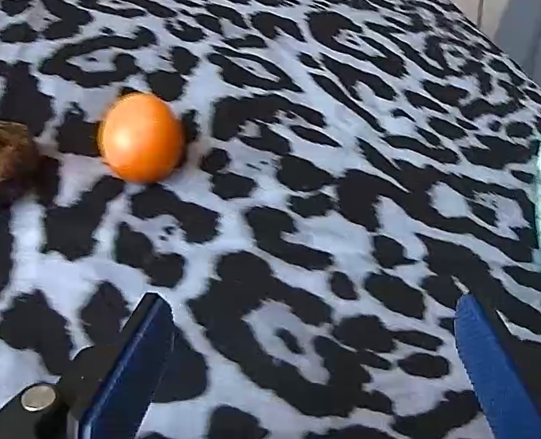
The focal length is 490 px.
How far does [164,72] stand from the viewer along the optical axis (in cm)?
26.4

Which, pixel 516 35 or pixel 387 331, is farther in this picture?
pixel 516 35

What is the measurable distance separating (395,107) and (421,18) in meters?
0.169

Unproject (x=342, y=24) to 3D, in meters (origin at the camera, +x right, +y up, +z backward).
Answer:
(0.056, 0.153, -0.359)

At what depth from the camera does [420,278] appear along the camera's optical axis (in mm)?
213

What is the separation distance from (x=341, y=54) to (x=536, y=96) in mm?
183

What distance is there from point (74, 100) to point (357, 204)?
6.10 inches

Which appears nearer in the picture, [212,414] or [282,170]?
[212,414]

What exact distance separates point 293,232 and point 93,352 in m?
0.137

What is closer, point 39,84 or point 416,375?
point 416,375

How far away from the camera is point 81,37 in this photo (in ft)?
0.880

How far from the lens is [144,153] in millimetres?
203

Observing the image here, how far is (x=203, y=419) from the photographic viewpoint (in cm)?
15.6

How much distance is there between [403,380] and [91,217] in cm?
14.4

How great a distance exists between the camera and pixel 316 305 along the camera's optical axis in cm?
19.5

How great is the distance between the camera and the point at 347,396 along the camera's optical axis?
0.563 feet

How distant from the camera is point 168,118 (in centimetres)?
20.8

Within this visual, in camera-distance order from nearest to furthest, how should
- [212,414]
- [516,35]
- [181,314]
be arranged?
[212,414], [181,314], [516,35]

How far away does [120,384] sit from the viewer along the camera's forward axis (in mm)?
84

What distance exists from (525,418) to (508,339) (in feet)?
0.067

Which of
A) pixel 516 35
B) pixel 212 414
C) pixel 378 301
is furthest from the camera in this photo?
pixel 516 35

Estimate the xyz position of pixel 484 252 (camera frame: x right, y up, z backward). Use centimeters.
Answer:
(10.9, -1.9, -23.3)

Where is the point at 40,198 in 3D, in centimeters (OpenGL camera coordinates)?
(-10.1, 0.7, -19.8)
